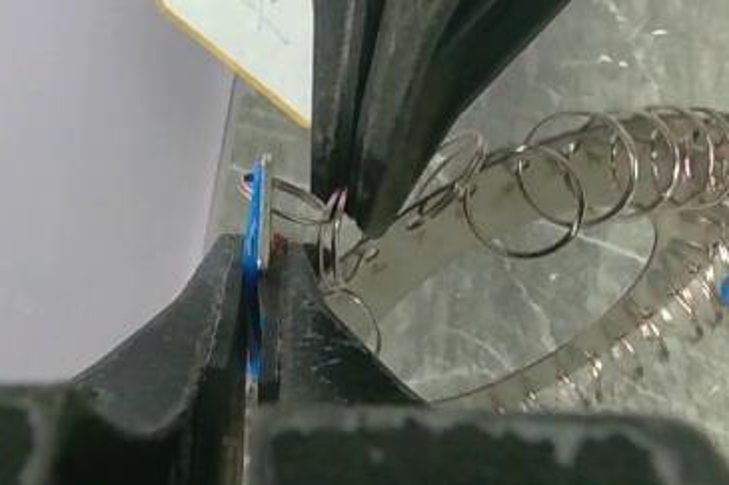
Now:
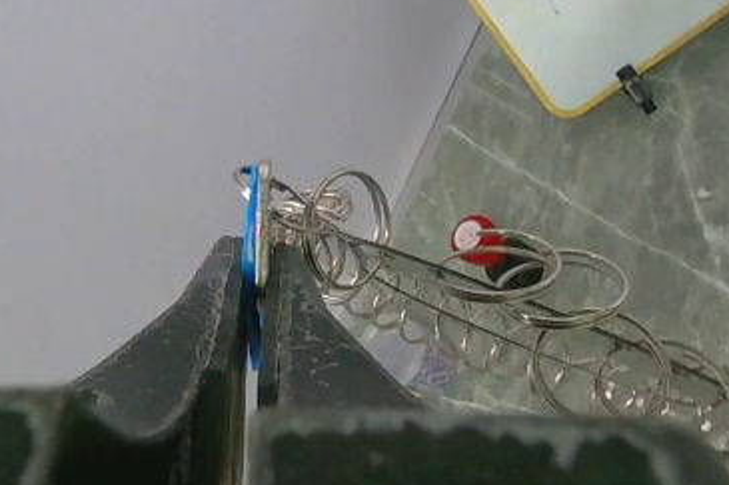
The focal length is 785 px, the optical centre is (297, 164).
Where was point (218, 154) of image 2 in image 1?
[18, 246]
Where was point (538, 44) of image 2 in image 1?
[279, 73]
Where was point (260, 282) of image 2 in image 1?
on the gripper
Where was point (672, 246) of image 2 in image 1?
hidden
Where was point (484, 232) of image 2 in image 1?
hidden
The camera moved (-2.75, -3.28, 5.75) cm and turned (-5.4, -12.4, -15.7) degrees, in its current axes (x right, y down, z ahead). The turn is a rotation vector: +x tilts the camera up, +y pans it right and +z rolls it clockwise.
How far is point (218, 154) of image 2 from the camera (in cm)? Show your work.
Match in image 1: (18, 246)
Lens distortion: small
With the camera's turn undone = (18, 246) rotated by (5.4, 12.4, 15.7) degrees = (196, 118)
Shift in y = 118 - 154 = -36 px
Pixels from centre = 118 - 164 = -46 px
Depth = (focal length * move down - pixels from centre * move ahead) / shift = (785 * (-3.28) - (-46) * 5.75) / (-36) = (-2574.8 - (-264.5)) / (-36) = -2310.3 / (-36) = 64.2 cm
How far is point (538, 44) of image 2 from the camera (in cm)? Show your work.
Match in image 1: (279, 73)
Lens distortion: small
With the camera's turn undone = (279, 73) rotated by (5.4, 12.4, 15.7) degrees = (487, 17)
Shift in x = 487 - 538 = -51 px
Pixels from centre = 487 - 297 = 190 px
Depth = (focal length * move right - pixels from centre * move ahead) / shift = (785 * (-2.75) - 190 * 5.75) / (-51) = (-2158.75 - 1092.5) / (-51) = -3251.25 / (-51) = 63.8 cm
